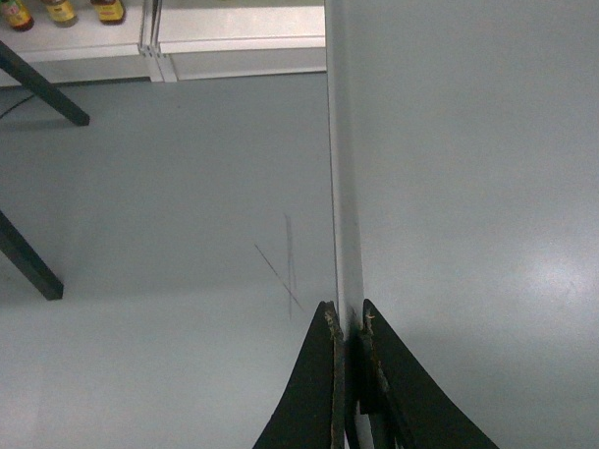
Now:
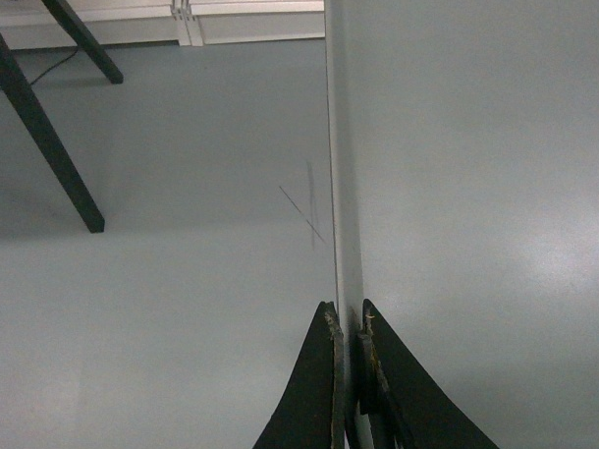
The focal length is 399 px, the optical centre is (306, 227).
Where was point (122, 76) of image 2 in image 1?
[87, 116]
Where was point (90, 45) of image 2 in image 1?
[43, 90]
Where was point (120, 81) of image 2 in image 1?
[85, 122]
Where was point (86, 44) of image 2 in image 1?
[39, 89]
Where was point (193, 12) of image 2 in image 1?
[163, 50]
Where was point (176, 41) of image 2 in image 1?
[147, 78]
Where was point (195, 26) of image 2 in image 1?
[167, 62]
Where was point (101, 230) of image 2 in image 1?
[59, 296]
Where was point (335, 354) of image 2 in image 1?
on the gripper
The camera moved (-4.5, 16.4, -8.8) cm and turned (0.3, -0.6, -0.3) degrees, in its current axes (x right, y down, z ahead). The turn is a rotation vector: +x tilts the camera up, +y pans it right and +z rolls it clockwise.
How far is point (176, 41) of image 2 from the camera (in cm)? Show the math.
In image 1: (147, 78)
Lens distortion: small
Corrected for the turn = (147, 78) rotated by (-0.3, 0.6, 0.3) degrees = (153, 80)
Parallax in y = 80 − 41 = 39 px
Pixels from centre = 80 − 227 = -147 px
Depth = (focal length × move down − pixels from centre × move ahead) / parallax = (399 × 16.4 − (-147) × (-8.8)) / 39 = (6543.6 − 1293.6) / 39 = 5250 / 39 = 134.6 cm
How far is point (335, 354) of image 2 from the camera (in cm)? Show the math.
In image 1: it moves with the camera, so can't triangulate
Depth ≈ 7.9 cm
